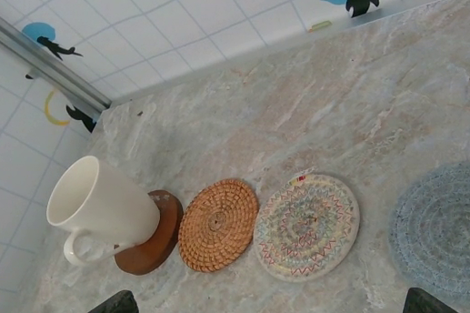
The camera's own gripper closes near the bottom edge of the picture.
The fingertips would draw even with the blue woven coaster located at (468, 229) after a forward move of 14 centimeters.
The distance separating the orange wicker coaster located at (218, 224) from the fingertips is 30 centimeters.
From the lens, the multicoloured woven coaster located at (306, 224) is about 33 centimeters away.
To center on the blue woven coaster located at (468, 229), the arm must translate right.
The horizontal offset in the image from the tool tip to the multicoloured woven coaster located at (306, 224) is 4 centimeters to the right.
